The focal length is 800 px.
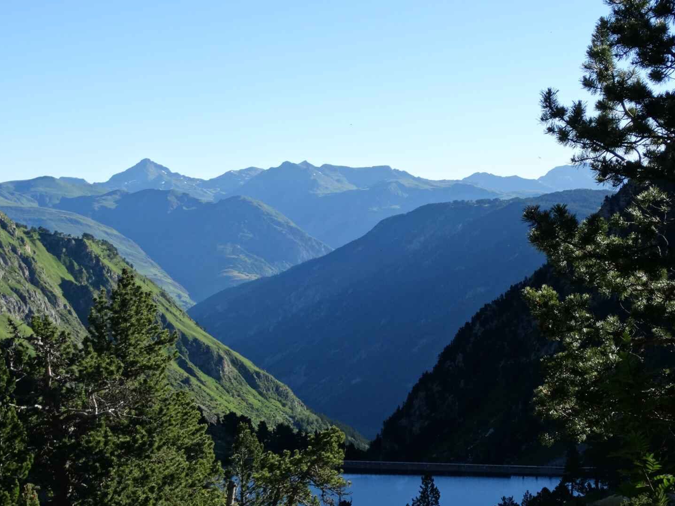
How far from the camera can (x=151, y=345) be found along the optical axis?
6024 centimetres

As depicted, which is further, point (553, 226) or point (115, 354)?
point (115, 354)

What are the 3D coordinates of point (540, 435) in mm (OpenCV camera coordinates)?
(6652, 5975, 26132)

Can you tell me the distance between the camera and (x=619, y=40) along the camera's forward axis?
25.4 metres

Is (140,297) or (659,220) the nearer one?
(659,220)

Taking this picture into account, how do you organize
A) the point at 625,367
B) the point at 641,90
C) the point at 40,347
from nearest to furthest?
the point at 625,367 → the point at 641,90 → the point at 40,347

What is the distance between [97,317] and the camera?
60.2m

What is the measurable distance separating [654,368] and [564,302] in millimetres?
5793

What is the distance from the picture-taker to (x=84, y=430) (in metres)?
53.6

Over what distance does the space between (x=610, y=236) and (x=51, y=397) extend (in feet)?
131

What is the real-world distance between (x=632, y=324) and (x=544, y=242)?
3.63 metres

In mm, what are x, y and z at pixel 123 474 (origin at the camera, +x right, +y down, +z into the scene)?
(-14084, 14658, 53520)

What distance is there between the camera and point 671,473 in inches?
500

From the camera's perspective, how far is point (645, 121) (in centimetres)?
2446

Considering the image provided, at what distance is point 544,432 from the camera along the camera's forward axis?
2636 centimetres

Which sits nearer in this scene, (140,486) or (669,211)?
(669,211)

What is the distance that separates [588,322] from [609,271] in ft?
5.78

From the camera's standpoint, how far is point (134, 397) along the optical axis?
183 ft

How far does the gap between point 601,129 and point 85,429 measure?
41.1 metres

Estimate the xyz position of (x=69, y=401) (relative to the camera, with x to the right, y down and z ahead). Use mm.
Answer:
(-17454, 9659, 52867)

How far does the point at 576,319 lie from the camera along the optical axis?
84.3ft

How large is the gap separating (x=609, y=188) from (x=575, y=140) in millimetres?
2598

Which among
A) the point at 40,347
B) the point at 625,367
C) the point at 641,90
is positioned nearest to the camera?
the point at 625,367
